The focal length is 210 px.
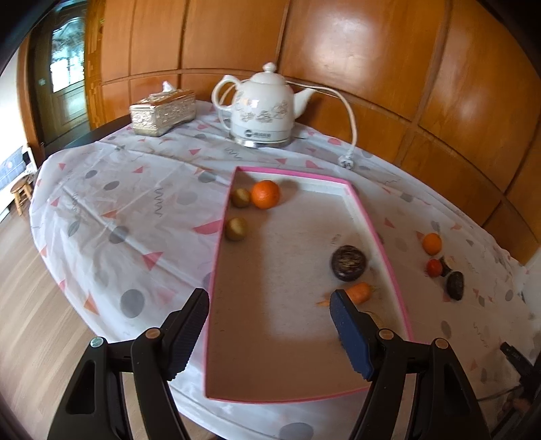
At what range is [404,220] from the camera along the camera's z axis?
336 mm

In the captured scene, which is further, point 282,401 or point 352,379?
point 352,379

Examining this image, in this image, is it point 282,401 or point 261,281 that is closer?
point 282,401

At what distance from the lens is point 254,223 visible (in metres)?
0.258

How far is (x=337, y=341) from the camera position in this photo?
170 mm

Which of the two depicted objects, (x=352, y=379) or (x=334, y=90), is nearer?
(x=352, y=379)

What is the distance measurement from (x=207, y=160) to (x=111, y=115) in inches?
42.02

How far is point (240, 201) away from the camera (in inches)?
10.45

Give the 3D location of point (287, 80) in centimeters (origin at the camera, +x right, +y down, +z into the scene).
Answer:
(5.0, -41.2, 43.7)

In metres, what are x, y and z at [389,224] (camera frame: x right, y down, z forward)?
(0.209, -0.020, 0.315)

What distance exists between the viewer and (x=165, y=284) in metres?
0.185

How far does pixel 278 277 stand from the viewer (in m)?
0.210

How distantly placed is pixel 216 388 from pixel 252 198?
0.720ft

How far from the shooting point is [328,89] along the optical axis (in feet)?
1.286

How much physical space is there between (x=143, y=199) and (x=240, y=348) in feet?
0.814

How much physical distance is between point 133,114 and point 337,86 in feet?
1.758

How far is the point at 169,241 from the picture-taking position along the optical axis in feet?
0.733

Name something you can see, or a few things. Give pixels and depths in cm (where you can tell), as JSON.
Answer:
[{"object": "pink-rimmed tray", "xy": [282, 282], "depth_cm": 20.7}, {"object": "carrot", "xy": [358, 293], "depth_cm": 18.8}, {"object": "dark round fruit", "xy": [348, 262], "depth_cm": 20.9}, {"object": "white ceramic kettle", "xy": [264, 112], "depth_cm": 36.9}, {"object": "red fruit", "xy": [433, 267], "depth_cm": 24.5}, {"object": "dark avocado", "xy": [455, 285]}]
